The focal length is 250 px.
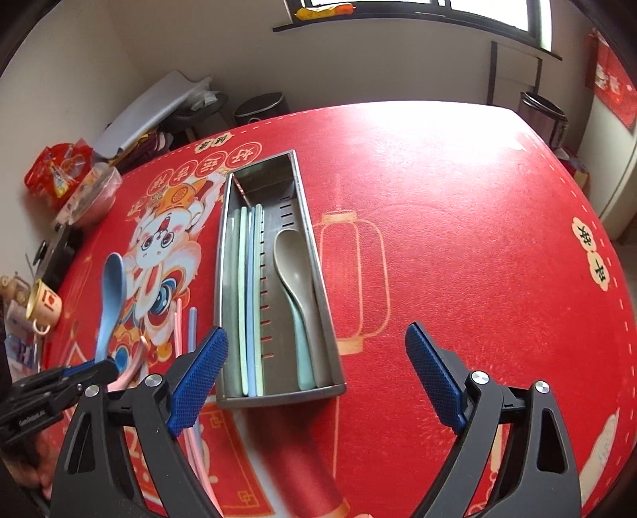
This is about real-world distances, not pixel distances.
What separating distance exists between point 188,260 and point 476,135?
1.596 feet

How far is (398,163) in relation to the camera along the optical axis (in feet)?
0.98

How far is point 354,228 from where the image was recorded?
25.6 cm

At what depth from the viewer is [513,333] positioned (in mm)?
160

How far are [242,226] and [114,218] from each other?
0.41 meters

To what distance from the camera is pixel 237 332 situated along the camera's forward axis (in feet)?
0.68

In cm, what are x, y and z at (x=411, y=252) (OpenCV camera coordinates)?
(9.4, -1.2, 22.6)

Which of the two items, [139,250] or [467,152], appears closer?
[467,152]

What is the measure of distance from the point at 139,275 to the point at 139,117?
2.889 ft

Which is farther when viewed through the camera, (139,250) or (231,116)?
(231,116)

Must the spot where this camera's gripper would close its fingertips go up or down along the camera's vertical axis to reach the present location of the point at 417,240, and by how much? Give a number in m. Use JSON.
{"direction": "up", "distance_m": 0.061}

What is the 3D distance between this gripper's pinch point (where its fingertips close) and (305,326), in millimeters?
59

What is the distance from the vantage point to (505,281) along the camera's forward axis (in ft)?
0.61

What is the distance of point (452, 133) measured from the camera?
31.7cm

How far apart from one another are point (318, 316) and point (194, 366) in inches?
4.67

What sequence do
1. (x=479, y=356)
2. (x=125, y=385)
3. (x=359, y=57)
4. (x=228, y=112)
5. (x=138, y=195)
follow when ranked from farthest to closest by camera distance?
(x=228, y=112) > (x=359, y=57) > (x=138, y=195) > (x=125, y=385) > (x=479, y=356)

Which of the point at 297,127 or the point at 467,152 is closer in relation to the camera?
the point at 467,152

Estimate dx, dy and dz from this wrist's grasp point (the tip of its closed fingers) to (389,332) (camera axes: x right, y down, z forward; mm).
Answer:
(61, 19, 64)

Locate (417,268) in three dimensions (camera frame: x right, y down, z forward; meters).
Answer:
(0.097, 0.003, 0.216)

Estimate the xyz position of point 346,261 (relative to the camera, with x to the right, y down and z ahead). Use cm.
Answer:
(3.1, -0.3, 23.7)

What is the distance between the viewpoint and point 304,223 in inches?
8.64

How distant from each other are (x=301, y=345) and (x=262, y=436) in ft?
0.29

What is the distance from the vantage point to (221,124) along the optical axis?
3.442ft

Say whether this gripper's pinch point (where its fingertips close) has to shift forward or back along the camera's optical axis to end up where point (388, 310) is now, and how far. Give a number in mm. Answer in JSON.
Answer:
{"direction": "forward", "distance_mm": 74}

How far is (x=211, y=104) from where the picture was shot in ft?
2.65

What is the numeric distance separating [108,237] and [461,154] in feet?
2.21

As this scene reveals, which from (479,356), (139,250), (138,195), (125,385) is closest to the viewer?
(479,356)
